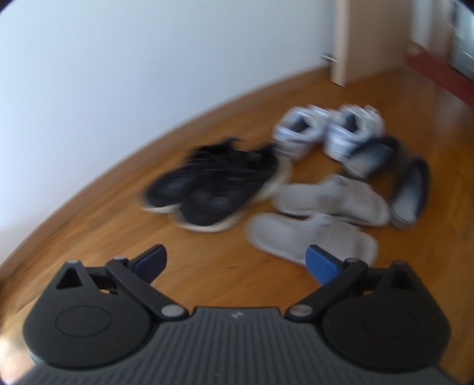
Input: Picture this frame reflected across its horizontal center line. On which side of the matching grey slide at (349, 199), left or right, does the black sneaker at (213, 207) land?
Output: Left
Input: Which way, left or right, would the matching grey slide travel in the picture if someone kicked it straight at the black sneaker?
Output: Left
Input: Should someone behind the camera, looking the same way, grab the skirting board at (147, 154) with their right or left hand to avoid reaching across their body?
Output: Left
